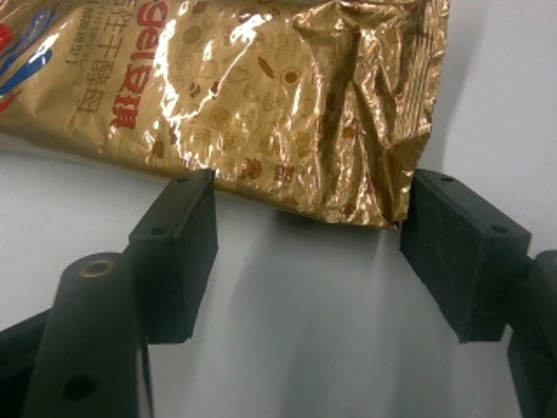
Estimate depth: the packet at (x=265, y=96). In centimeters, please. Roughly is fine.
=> 11 cm
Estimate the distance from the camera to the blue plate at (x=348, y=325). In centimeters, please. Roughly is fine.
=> I don't see any blue plate in this image.
